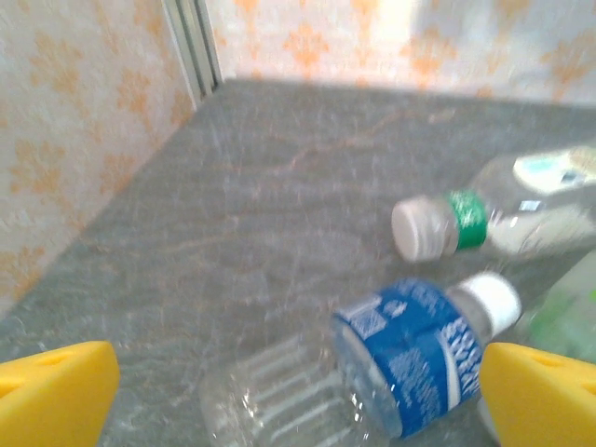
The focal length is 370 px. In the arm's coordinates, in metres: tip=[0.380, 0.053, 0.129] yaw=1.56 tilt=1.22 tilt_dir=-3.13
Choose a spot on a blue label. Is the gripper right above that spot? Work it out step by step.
Blue label: pixel (425, 349)
Spot straight below the gripper: (308, 429)
Offset right in the image ≈ 0.050 m
Offset up in the image ≈ 0.029 m
Image right, in the arm's axes = (cos(yaw), sin(yaw)) = (cos(1.56), sin(1.56)) = (0.011, 1.000)
Image up, in the arm's axes = (-sin(yaw), cos(yaw)) = (-1.000, 0.011)
Move = offset right × image right + offset up × image up = 0.050 × (0.011, 1.000) + 0.029 × (-1.000, 0.011) = (-0.028, 0.050) m
Target = tip + move = (0.380, 0.053) + (-0.028, 0.050) = (0.352, 0.103) m
Length of the move = √((-0.028)² + 0.050²) = 0.057 m
Lined up (within 0.02 m)? 0.057 ≥ 0.02, so no
